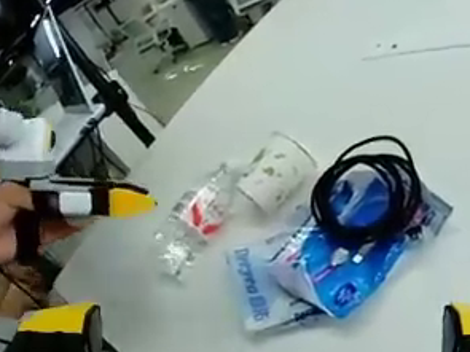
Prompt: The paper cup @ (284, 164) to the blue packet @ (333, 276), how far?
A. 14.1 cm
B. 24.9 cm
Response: A

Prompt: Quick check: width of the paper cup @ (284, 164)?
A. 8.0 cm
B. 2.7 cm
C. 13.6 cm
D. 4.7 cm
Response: A

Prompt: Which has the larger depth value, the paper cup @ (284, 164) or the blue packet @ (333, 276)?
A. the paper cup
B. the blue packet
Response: A

